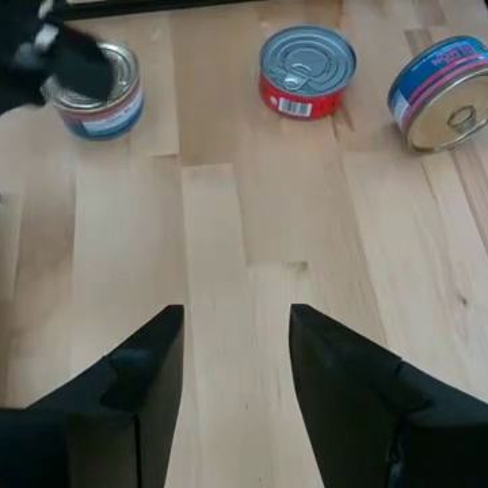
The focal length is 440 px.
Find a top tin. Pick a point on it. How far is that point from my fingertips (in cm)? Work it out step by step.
Where the fingertips would meet: at (238, 324), depth: about 11.0 cm
Top tin: at (307, 54), depth: about 39.4 cm
Ahead = object depth - fingertip depth = 39.4 - 11.0 = 28.4 cm
Right of the fingertips: about 8.8 cm
Down from the fingertips: about -19.3 cm
Straight-line distance = sqrt(ahead^2 + right^2 + down^2) = sqrt(28.4^2 + 8.8^2 + (-19.3)^2) = 35.4 cm
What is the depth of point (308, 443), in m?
0.294
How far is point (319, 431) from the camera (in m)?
0.085
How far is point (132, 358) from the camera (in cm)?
7.4
